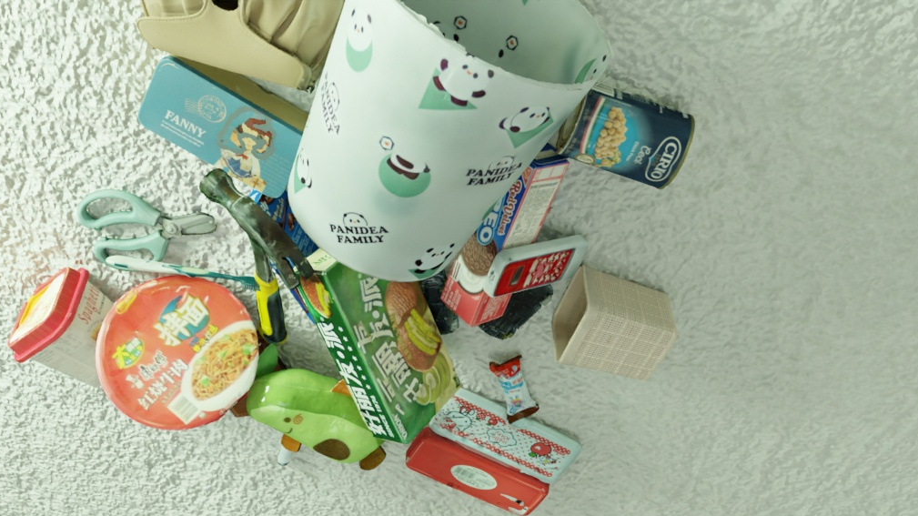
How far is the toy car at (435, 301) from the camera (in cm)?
98.6
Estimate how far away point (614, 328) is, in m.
0.896
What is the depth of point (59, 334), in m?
0.997
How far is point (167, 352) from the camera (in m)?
0.994
